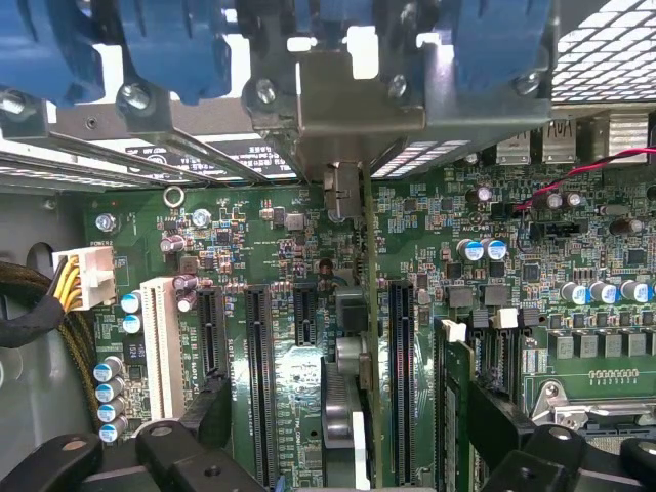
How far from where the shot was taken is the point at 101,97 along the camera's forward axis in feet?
0.201

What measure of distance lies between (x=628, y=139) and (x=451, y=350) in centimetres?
10.1

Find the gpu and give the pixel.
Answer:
(366, 339)

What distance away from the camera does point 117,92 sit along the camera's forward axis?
6.2 cm

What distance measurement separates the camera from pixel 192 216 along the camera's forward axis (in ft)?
0.565

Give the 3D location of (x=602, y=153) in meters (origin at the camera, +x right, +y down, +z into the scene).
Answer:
(0.101, -0.036, 0.146)

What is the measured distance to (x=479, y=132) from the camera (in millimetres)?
71

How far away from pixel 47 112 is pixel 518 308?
177mm

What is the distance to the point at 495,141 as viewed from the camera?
81 millimetres

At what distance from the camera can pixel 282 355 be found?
0.178m

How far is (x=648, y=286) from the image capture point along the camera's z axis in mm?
169

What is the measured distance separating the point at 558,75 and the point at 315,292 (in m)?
0.112

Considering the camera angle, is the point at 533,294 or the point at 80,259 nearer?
the point at 80,259

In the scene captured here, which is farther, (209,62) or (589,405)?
(589,405)

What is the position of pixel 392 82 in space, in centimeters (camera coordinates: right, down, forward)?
(1.0, -2.6, 6.2)

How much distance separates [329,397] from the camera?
121 millimetres

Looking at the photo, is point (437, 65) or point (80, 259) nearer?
point (437, 65)

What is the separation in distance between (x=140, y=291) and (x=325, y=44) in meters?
0.149
